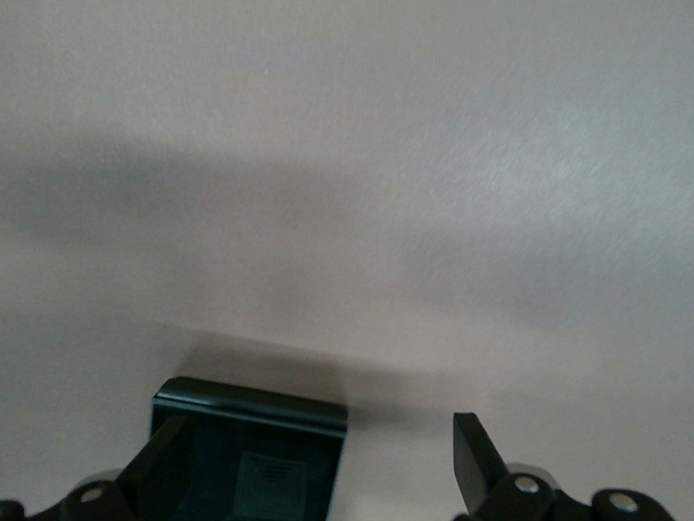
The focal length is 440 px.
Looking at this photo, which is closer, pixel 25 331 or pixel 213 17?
pixel 213 17

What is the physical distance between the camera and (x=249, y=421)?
158 millimetres

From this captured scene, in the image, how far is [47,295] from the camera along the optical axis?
0.549 feet

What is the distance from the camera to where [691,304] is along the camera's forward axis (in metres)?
0.17

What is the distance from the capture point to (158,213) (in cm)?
16.1

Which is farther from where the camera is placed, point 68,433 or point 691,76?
point 68,433

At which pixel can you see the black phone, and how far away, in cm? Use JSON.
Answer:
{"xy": [254, 461], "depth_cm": 16.1}

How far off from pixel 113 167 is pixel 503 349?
0.16m

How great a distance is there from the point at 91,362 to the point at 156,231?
5.9 centimetres

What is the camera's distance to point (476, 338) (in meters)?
0.17

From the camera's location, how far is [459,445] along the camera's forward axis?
5.47 inches

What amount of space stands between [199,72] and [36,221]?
8.2 cm

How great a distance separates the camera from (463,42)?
0.495 feet

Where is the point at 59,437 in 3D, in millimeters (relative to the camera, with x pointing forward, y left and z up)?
(177, 116, -71)

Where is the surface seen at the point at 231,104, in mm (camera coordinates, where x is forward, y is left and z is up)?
(155, 40, 55)

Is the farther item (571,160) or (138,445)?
(138,445)

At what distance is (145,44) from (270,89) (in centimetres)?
4.5

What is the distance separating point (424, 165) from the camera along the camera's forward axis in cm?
15.7
